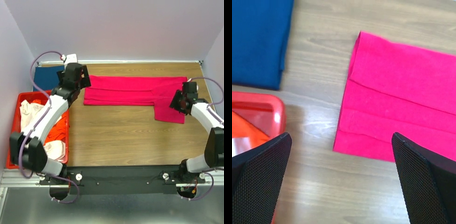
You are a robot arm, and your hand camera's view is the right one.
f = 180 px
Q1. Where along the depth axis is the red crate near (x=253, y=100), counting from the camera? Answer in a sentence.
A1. I'd say 25.7 centimetres.

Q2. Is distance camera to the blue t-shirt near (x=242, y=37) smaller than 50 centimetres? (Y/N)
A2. Y

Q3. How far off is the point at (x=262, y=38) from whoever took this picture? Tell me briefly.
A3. About 32.1 centimetres from the camera.

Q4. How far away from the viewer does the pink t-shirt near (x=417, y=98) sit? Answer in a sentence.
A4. That's 33.5 centimetres.

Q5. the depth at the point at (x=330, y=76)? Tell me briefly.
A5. Approximately 34.4 centimetres.

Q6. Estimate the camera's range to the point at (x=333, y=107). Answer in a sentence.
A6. It's roughly 33.7 centimetres from the lens.

